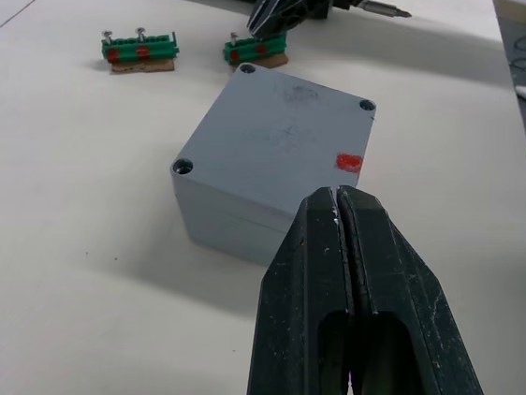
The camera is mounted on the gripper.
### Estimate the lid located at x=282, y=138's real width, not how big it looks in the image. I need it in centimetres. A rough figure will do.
7 cm

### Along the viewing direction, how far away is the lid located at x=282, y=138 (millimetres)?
160 mm

